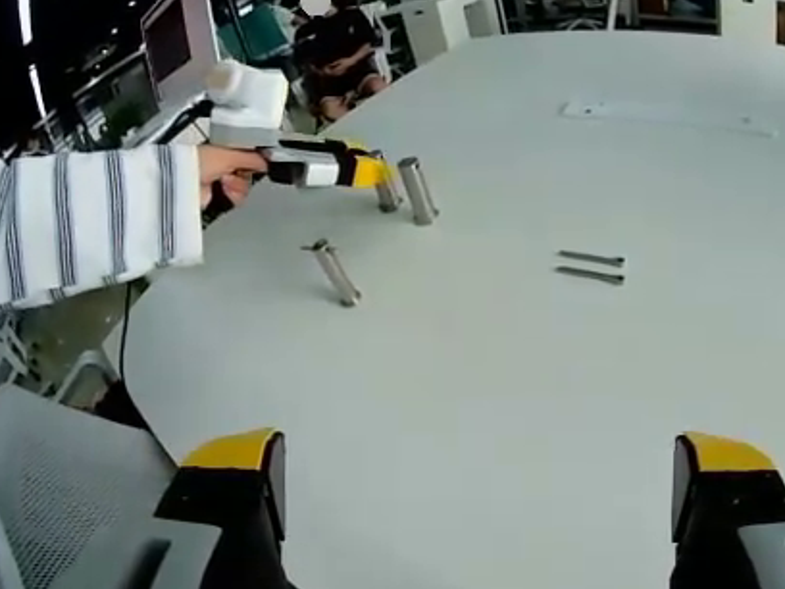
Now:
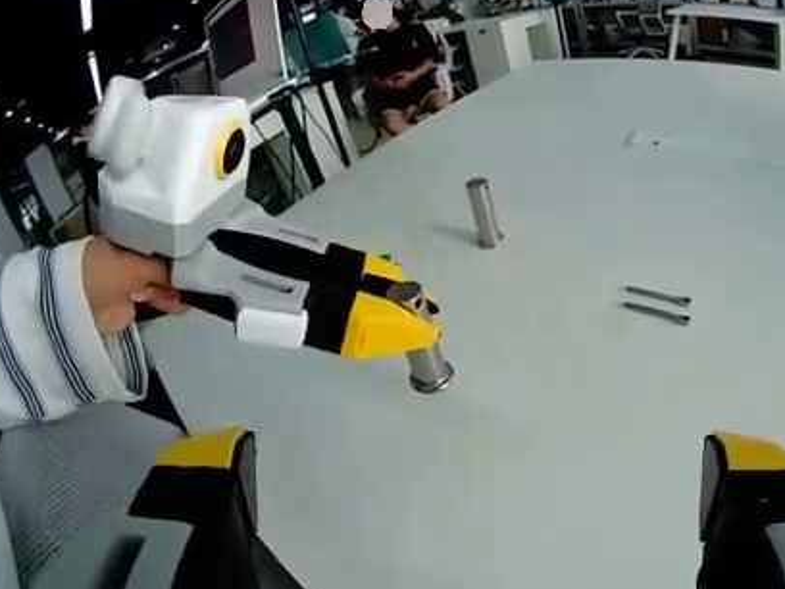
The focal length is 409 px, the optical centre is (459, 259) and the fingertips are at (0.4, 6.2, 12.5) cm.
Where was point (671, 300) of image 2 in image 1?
[605, 261]
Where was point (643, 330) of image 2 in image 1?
[578, 293]
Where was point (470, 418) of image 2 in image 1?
[416, 394]
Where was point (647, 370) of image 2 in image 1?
[584, 333]
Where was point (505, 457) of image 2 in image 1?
[451, 429]
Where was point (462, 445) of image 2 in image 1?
[411, 421]
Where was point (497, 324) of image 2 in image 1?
[435, 299]
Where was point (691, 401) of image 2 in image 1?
[631, 365]
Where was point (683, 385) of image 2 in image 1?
[622, 347]
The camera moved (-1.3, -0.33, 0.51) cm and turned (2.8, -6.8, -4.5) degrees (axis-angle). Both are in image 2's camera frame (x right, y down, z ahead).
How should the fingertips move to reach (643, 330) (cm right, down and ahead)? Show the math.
Same point in image 1: (578, 293)
Lens distortion: too large to triangulate
Estimated depth ~ 26.0 cm
Right of the camera ~ 12.7 cm
Down from the camera ~ 4.9 cm
From the fingertips = (right, down, depth) - fingertips = (12.7, 4.9, 26.0) - (0.4, 6.2, 12.5) = (12.3, -1.3, 13.5) cm
Between the fingers? no
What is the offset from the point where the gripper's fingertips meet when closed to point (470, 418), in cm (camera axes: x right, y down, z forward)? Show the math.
Same point in image 1: (416, 394)
Lens distortion: too large to triangulate
Estimated depth ~ 24.2 cm
Right of the camera ~ 0.7 cm
Down from the camera ~ 10.0 cm
From the fingertips = (right, down, depth) - fingertips = (0.7, 10.0, 24.2) - (0.4, 6.2, 12.5) = (0.3, 3.8, 11.7) cm
Between the fingers? no
